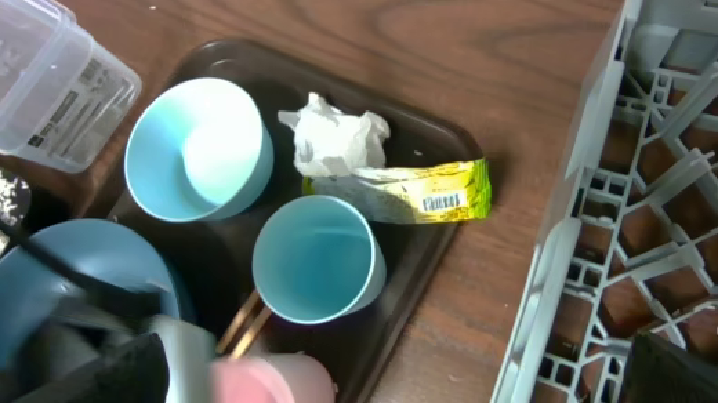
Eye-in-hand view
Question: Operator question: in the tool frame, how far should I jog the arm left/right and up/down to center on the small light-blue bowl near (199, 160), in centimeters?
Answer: It's 18.0 centimetres to the left and 5.6 centimetres down in the gripper's frame.

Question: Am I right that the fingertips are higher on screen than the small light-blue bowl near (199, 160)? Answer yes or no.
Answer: No.

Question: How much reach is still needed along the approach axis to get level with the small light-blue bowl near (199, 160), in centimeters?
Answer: 30.7 centimetres forward.

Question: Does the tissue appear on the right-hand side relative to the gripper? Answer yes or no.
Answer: No.

